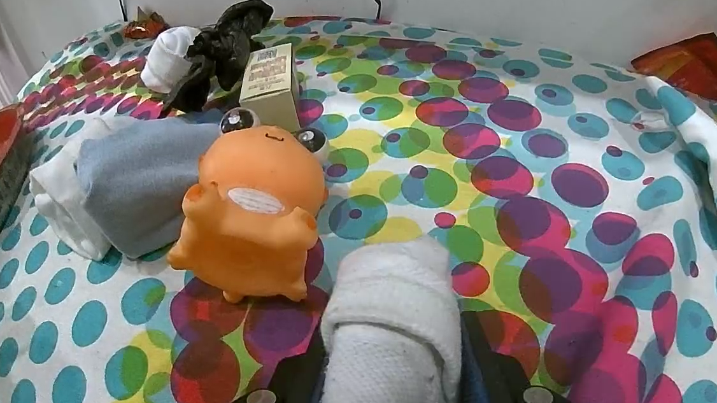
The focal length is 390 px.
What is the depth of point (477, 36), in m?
0.27
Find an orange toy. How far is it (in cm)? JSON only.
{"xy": [252, 207], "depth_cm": 11.7}
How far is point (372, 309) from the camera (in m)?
0.09
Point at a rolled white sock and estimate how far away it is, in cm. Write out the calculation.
Location: (392, 340)
Endpoints: (328, 357), (461, 358)
Size in pixels = sqrt((461 - 328)^2 + (358 - 357)^2) = 133 px
Physical size: about 3.2 cm
Depth = focal length * physical size / size in pixels = 390 * 3.2 / 133 = 9.4 cm
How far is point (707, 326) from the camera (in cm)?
11.5
